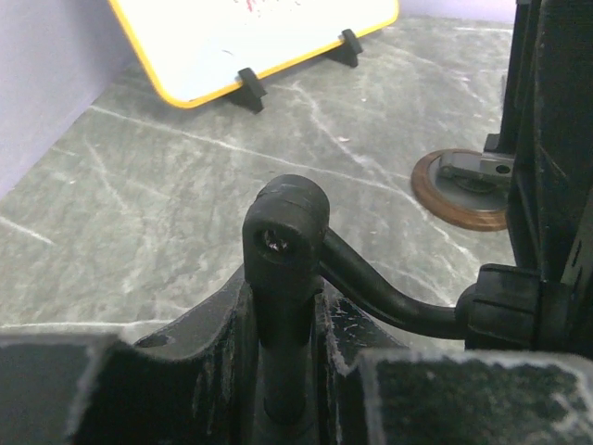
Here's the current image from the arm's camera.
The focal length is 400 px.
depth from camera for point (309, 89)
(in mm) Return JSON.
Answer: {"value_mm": 430}
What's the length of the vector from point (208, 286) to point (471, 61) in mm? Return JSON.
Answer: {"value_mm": 428}
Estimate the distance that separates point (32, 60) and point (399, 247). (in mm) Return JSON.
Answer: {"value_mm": 338}
